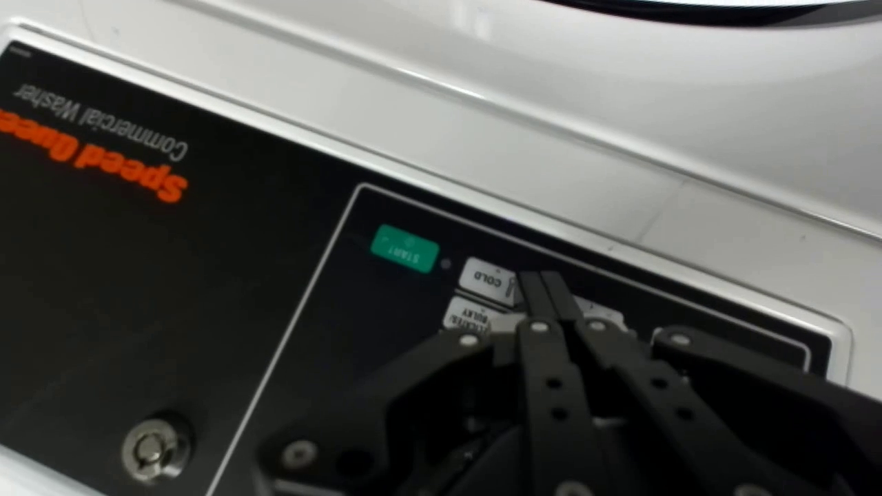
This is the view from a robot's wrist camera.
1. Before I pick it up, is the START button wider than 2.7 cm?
no
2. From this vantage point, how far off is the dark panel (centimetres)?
17.9
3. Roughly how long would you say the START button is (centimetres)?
2.5
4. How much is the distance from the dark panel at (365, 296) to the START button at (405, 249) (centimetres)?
2.2
